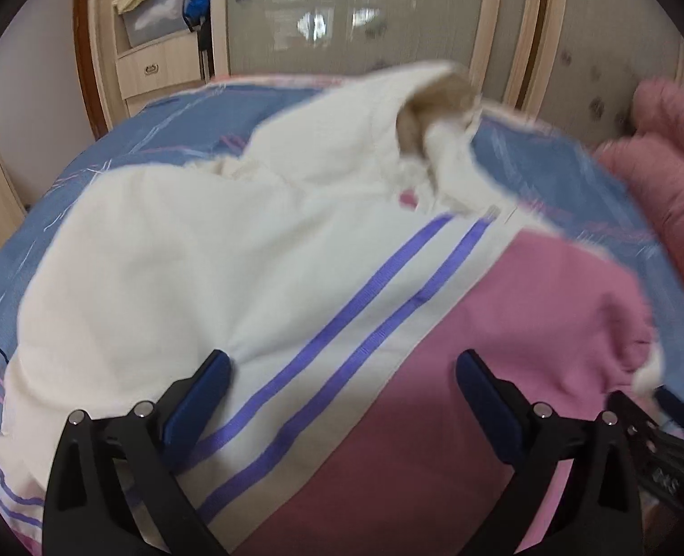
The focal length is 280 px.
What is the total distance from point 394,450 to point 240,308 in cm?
8.7

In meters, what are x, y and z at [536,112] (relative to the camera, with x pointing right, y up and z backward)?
(0.636, 0.538, -0.618)

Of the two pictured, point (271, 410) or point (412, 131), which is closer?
point (271, 410)

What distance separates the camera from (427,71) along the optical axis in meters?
0.237

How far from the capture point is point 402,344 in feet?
0.365

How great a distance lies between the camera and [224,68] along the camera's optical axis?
2.055 ft

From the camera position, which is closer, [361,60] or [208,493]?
[208,493]

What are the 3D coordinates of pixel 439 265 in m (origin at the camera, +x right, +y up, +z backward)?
(0.045, 0.006, -0.122)

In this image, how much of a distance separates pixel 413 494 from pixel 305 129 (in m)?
0.242

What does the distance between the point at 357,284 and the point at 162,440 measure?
0.096 metres

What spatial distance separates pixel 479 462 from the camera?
0.275 feet

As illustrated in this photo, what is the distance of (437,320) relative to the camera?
0.379 feet

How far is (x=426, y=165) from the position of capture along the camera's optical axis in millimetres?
238

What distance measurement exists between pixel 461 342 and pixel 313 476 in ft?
0.270

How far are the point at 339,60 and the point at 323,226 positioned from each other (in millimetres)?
775

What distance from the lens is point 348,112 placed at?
0.659 ft

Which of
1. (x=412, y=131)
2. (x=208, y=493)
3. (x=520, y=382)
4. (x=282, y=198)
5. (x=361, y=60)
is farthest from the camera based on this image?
(x=361, y=60)

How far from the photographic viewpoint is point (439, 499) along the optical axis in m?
0.077

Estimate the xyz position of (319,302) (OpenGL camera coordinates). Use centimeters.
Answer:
(-1.0, -1.0, -11.6)

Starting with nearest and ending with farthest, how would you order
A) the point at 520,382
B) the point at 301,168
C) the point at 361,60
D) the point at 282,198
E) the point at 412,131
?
1. the point at 520,382
2. the point at 282,198
3. the point at 301,168
4. the point at 412,131
5. the point at 361,60

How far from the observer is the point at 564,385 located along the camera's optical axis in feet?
0.311

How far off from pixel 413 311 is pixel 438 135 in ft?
0.802
